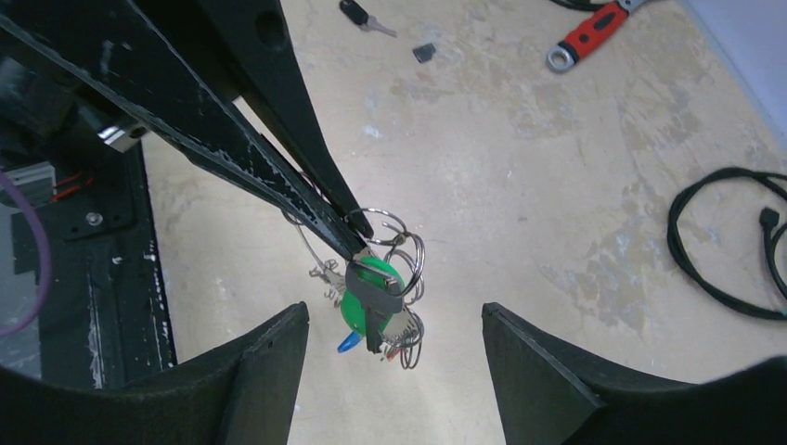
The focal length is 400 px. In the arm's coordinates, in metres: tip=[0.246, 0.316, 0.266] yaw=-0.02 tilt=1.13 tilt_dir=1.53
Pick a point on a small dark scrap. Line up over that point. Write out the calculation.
Small dark scrap: at (424, 51)
Spot straight below the gripper: (395, 299)
Gap right in the picture ≈ 0.044 m
Gap up in the picture ≈ 0.340 m
Picture right, in the arm's axes = (cos(yaw), sin(yaw)) = (cos(-0.02), sin(-0.02)) = (1.000, -0.020)
Picture up, in the arm's axes = (-sin(yaw), cos(yaw)) = (0.020, 1.000)
Move = gap right × picture right + gap up × picture up = 0.044 × (1.000, -0.020) + 0.340 × (0.020, 1.000) = (0.051, 0.339) m
Target = tip + move = (0.246, 0.316) + (0.051, 0.339) = (0.297, 0.655) m
Length of the move = √(0.051² + 0.339²) = 0.343 m
Lined up already (within 0.02 m)? 0.343 ≥ 0.02, so no
